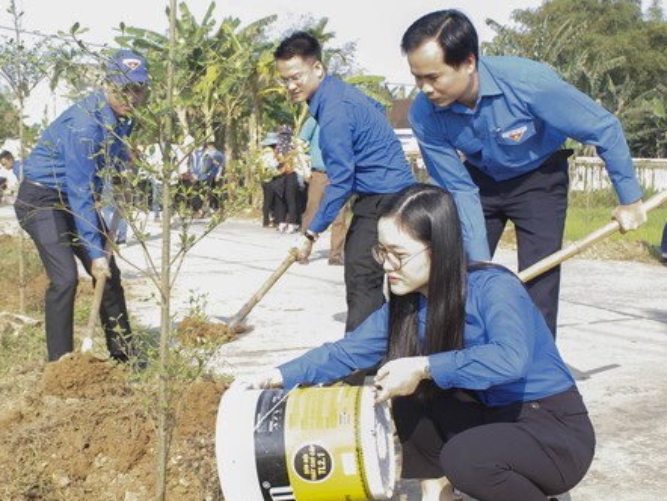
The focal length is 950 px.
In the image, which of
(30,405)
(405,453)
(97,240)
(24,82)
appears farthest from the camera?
(24,82)

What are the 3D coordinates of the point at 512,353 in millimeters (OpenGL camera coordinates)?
(493, -284, -2654)

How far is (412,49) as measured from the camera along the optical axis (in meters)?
3.31

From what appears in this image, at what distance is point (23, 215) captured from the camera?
4.87 metres

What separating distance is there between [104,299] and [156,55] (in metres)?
2.79

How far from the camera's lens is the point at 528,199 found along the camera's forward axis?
12.5ft

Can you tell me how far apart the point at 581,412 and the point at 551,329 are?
0.93m

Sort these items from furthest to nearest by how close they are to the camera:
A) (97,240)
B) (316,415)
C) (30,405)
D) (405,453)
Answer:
(97,240) → (30,405) → (405,453) → (316,415)

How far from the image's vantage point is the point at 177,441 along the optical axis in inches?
127

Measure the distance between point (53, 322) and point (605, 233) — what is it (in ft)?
8.77

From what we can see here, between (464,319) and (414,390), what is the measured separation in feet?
0.82

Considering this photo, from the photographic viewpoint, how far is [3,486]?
2.96 m

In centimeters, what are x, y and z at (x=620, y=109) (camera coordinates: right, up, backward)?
(674, 331, -2244)

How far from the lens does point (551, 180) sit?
3783mm

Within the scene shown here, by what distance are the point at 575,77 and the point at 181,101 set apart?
617 inches

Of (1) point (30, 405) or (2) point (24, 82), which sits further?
(2) point (24, 82)

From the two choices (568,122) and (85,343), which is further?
(85,343)

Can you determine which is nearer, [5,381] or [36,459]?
[36,459]

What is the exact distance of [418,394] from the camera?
299 cm

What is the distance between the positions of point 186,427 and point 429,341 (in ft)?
3.46

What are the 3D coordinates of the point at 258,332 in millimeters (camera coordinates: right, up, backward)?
(-501, -550, -6392)

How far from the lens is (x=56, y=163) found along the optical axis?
477 centimetres

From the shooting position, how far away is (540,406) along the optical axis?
2.89 meters
